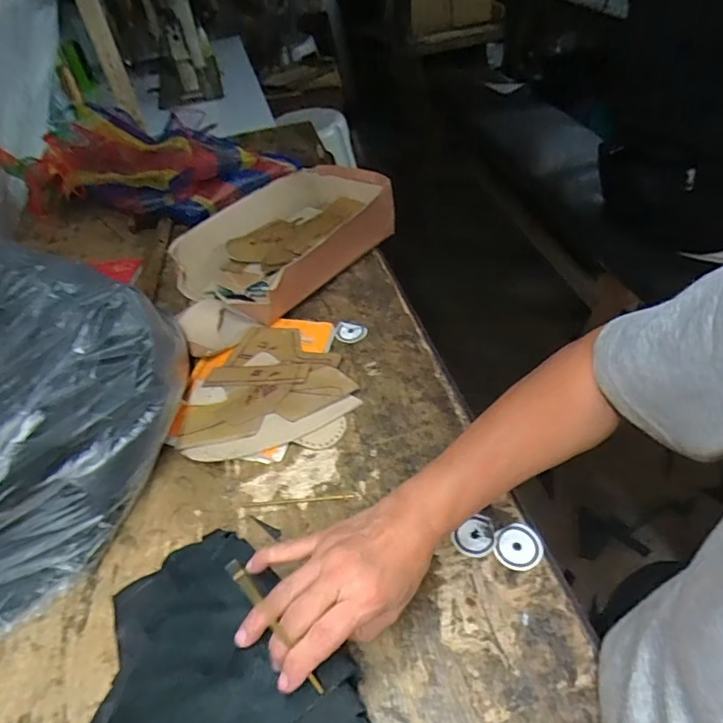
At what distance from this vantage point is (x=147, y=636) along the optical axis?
1.118 ft

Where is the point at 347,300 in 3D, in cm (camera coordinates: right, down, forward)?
(-1.9, -8.2, 68.2)

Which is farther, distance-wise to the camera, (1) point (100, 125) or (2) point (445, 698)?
(1) point (100, 125)

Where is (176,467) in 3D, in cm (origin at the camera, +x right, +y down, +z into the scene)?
(-19.0, 10.9, 52.3)

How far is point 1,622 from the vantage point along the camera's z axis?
1.376 feet

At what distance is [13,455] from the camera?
37.4 centimetres

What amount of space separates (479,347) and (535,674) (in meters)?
1.688

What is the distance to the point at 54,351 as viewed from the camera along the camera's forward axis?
0.415 meters

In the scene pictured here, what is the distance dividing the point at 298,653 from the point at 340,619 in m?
0.031

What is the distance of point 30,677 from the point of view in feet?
1.289

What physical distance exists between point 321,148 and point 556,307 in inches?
47.01

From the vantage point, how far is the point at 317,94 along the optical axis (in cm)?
210.6

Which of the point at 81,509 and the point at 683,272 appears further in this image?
the point at 683,272

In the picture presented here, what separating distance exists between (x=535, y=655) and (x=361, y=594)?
148 mm

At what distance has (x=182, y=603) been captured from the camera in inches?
13.87

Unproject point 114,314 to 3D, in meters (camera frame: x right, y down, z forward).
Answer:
(-0.223, -0.042, 0.458)

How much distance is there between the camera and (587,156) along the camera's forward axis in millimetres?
1341

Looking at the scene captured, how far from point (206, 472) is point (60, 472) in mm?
139

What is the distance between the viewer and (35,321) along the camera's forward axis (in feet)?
1.349

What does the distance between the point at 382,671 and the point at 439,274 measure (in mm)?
1570

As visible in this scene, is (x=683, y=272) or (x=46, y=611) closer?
(x=46, y=611)

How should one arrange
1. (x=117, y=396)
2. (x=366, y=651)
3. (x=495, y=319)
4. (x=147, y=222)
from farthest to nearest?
(x=495, y=319) → (x=147, y=222) → (x=117, y=396) → (x=366, y=651)

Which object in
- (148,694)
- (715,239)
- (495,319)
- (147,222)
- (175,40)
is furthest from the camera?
(495,319)
